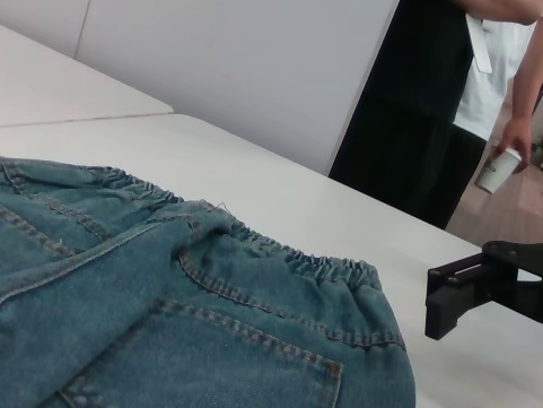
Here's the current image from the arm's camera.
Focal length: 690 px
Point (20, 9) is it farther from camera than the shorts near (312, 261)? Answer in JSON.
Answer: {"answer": true}
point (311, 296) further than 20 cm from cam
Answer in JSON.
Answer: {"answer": true}
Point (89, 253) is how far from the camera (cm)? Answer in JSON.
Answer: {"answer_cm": 34.9}
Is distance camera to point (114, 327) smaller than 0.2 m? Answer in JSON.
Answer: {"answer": false}
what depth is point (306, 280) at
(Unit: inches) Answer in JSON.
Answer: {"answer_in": 17.5}
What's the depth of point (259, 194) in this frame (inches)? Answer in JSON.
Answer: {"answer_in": 25.5}
